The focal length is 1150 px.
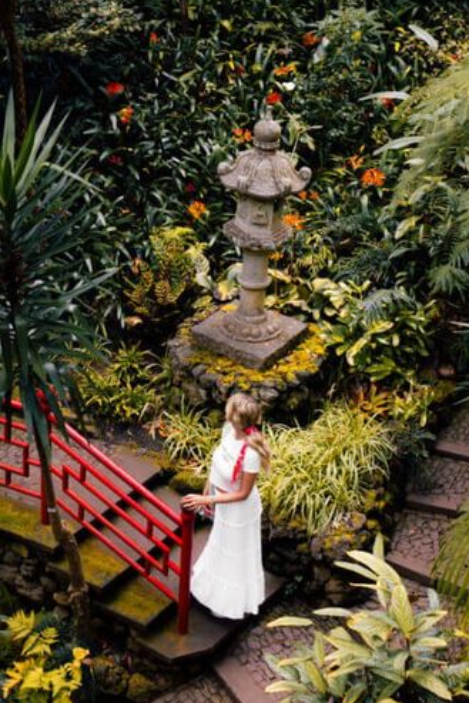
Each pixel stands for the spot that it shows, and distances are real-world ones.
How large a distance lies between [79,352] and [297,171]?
217 cm

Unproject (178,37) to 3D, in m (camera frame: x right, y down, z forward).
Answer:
(-0.46, -2.59, 9.55)

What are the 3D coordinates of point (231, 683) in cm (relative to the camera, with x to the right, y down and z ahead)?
(-2, 174, 602)

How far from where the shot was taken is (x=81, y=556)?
653 cm

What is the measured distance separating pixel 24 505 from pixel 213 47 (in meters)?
4.50

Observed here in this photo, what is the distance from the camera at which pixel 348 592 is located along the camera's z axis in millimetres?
6429

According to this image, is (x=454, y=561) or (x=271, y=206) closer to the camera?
(x=454, y=561)

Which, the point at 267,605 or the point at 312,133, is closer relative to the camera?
the point at 267,605

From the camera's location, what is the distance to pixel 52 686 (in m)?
5.76

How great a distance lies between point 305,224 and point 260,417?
2378 mm

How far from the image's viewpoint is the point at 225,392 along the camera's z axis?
7.13 m

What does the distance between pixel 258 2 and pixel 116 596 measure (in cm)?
560

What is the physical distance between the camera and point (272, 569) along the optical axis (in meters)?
6.60

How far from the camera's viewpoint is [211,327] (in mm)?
7442

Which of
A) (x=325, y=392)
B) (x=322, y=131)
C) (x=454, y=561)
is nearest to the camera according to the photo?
(x=454, y=561)

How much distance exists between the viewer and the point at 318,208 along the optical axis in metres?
8.41

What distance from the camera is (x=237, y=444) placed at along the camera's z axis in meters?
5.80

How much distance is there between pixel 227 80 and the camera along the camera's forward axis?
936 centimetres

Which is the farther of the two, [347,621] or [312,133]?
[312,133]

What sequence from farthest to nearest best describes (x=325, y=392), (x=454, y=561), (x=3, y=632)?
(x=325, y=392), (x=3, y=632), (x=454, y=561)

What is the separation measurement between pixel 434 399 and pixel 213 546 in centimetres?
196

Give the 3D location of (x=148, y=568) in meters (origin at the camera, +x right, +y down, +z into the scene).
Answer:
(-0.47, 1.18, 6.28)

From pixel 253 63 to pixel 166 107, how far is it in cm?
90
